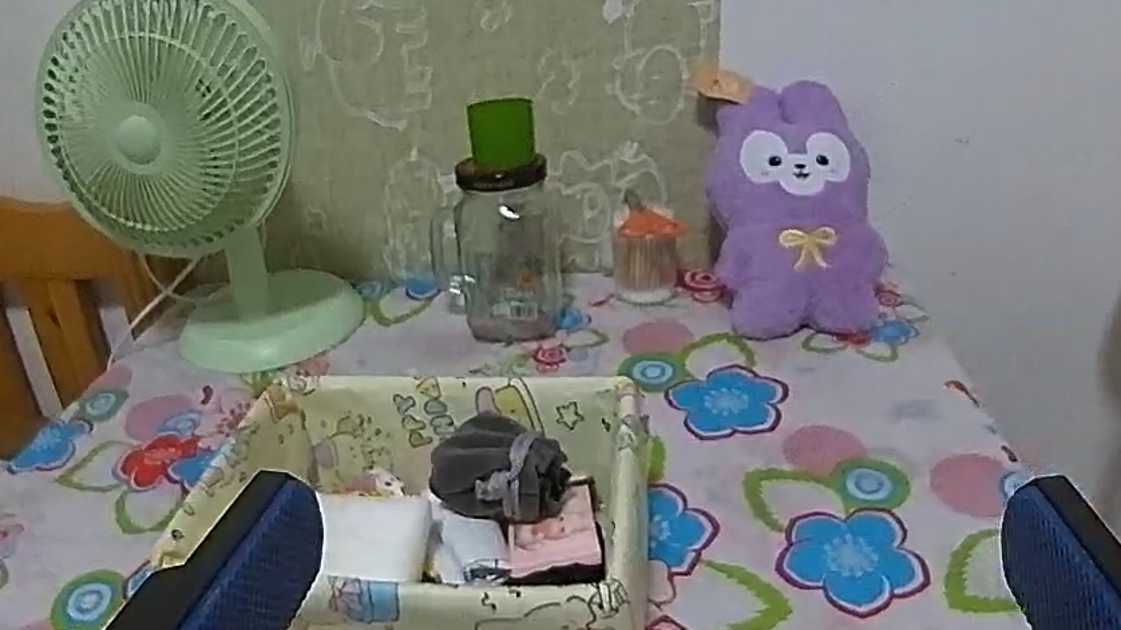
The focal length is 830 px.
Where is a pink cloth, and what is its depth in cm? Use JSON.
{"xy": [557, 546], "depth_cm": 33.5}
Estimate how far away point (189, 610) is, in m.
0.07
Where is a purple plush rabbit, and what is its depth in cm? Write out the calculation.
Position in the image: (801, 205)
Edge pixels: (714, 218), (868, 206)
Size in the image = √((868 − 714)² + (218 − 206)²) = 154 px
Real size ≈ 12.4 cm
Distance from the camera = focal length × real size ÷ size in the image = 830 × 12.4 ÷ 154 = 66.8 cm
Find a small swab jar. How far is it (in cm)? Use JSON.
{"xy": [648, 252], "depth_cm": 68.2}
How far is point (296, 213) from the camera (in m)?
0.75
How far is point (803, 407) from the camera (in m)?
0.55
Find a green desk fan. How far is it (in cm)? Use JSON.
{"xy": [173, 145], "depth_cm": 48.9}
